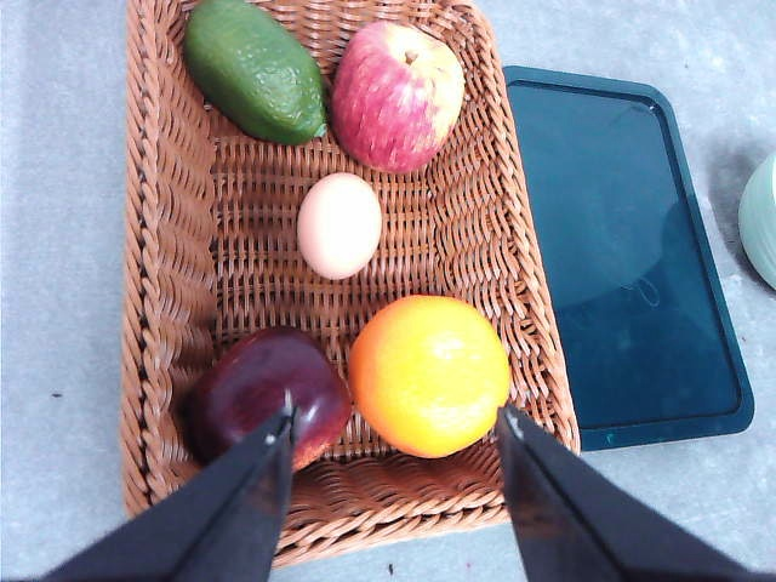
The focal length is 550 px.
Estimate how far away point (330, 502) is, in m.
0.234
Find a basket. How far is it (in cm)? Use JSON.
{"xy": [159, 304], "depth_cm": 22.6}
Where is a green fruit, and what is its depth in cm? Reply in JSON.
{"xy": [256, 72], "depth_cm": 27.6}
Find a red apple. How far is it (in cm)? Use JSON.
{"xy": [399, 96], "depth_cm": 27.7}
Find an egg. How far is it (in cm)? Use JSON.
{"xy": [341, 223], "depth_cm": 27.6}
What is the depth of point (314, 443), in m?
0.229
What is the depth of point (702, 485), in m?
0.357
